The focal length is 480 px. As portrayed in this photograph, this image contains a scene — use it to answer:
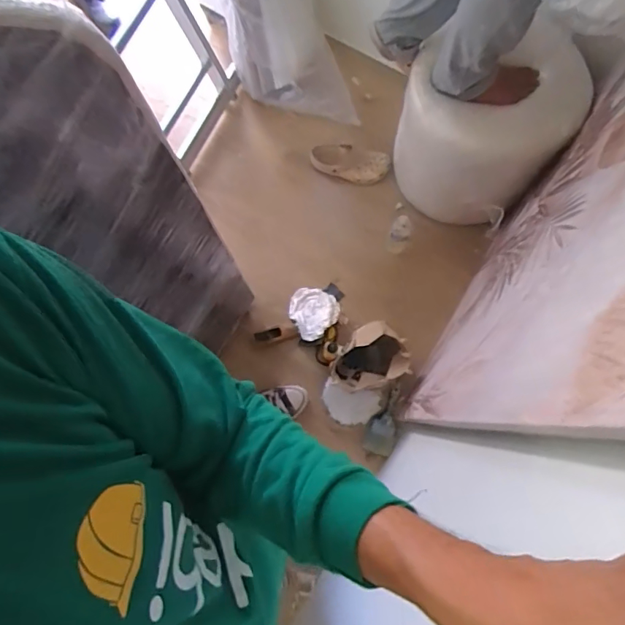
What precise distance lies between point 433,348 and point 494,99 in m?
0.695

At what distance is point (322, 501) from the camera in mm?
312

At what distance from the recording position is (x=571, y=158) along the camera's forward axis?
1.088 metres

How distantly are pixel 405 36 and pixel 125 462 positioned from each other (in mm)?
1241

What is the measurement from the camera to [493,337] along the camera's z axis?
0.877m

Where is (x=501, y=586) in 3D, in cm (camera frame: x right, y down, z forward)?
(9.3, 13.4, 23.4)

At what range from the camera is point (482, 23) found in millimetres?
966

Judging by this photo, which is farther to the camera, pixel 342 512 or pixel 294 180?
pixel 294 180

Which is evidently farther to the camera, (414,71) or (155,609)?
(414,71)

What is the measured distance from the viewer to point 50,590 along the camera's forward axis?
0.700 feet

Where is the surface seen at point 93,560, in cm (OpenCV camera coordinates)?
(-10.8, 12.3, 23.6)

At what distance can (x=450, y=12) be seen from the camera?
1111 mm

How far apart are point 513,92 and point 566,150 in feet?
0.682

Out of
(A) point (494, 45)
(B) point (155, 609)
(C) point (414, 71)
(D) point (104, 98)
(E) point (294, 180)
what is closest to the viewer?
(B) point (155, 609)

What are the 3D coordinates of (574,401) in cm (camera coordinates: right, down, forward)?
(24.7, 8.4, 45.1)

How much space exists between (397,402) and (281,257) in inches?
23.56

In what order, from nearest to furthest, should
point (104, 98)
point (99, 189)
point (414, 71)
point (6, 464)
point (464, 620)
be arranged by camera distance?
point (6, 464) → point (464, 620) → point (104, 98) → point (99, 189) → point (414, 71)

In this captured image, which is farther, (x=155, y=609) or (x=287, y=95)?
(x=287, y=95)

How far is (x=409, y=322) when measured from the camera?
4.943 ft

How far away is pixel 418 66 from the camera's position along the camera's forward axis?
1.259m

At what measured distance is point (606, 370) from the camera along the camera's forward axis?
0.426m

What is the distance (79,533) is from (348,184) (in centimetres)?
148.0

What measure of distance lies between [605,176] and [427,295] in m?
0.784
